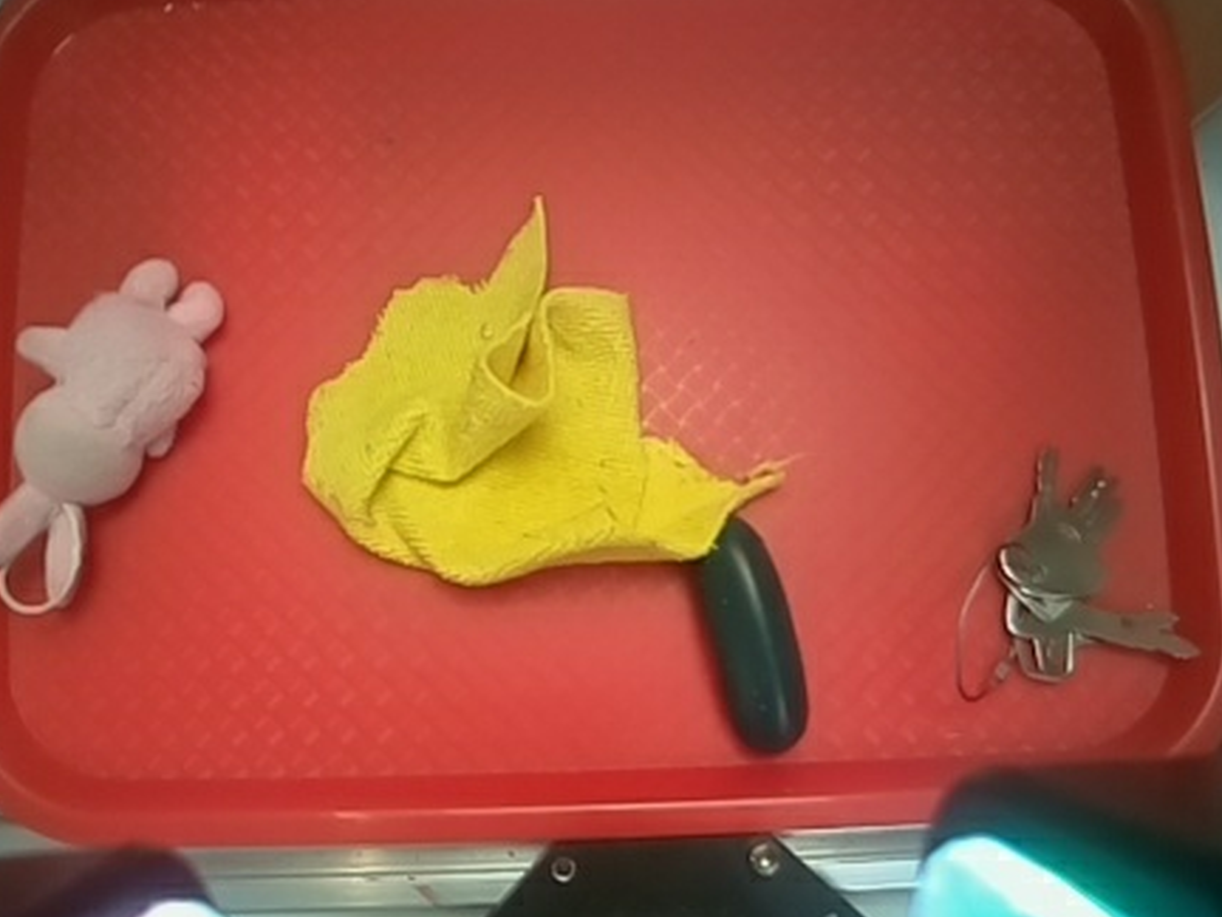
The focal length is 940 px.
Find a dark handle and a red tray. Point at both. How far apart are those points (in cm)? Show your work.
Dark handle: pixel (751, 635), depth ≈ 28.3 cm
Red tray: pixel (584, 58), depth ≈ 31.2 cm
Offset in the image plane ≈ 20.1 cm
Depth offset = 31.2 - 28.3 = 2.9 cm
Total distance = √(offset in the image plane² + depth offset²) = √(20.1² + 2.9²) = 20.3 cm
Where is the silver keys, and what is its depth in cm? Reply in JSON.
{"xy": [1059, 575], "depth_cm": 28.9}
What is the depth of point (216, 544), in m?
0.296
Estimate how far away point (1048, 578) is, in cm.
29.0
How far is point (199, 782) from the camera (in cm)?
28.9
